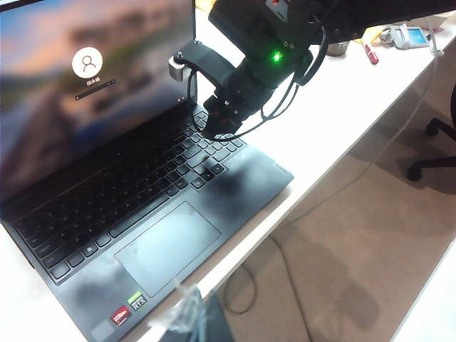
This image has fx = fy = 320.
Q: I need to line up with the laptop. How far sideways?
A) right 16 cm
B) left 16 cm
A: B
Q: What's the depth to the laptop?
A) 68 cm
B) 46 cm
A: B
